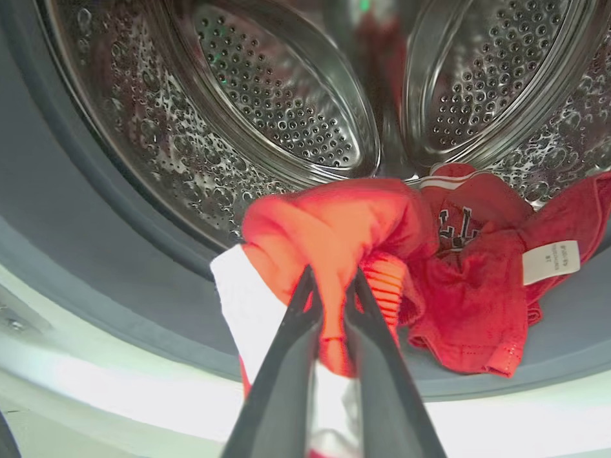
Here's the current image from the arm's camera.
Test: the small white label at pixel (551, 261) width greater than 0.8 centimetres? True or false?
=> True.
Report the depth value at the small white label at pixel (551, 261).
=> 17.4 centimetres.
